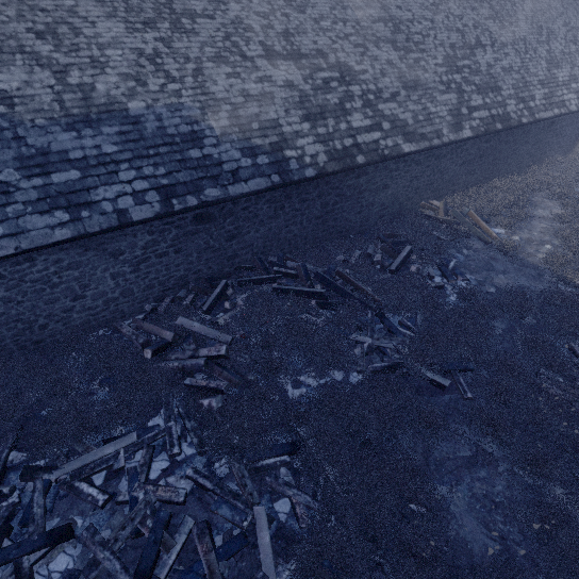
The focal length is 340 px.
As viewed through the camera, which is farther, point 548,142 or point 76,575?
point 548,142

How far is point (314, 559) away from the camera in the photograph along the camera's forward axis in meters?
4.91

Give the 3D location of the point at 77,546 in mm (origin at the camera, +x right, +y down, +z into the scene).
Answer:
(-3316, 4017, 5180)

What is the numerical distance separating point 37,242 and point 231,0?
29.8 feet

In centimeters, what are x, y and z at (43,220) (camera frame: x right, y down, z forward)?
(-506, -140, 698)

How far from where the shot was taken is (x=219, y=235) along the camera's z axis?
31.0ft

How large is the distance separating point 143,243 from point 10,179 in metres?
2.75

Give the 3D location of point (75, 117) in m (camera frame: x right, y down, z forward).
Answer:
(-4.80, -3.84, 7.68)

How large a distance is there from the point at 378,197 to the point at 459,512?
32.5ft

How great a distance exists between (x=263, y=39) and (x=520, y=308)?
1079 cm

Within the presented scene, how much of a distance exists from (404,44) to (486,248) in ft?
27.7

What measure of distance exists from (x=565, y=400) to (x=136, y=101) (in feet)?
38.4

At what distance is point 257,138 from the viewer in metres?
9.53

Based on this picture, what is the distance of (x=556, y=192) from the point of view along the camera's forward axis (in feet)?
51.9

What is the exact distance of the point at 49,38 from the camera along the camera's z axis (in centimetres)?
783

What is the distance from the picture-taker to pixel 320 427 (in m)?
6.52

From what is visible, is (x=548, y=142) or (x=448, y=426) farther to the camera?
(x=548, y=142)

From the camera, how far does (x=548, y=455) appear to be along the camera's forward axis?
6.46m

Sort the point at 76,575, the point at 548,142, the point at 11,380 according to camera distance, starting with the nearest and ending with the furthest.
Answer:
the point at 76,575 < the point at 11,380 < the point at 548,142

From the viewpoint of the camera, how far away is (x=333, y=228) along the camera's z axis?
39.5ft

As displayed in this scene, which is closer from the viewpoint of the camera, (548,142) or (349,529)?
(349,529)

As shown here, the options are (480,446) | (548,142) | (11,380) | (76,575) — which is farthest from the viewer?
(548,142)

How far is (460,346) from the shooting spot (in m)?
8.23
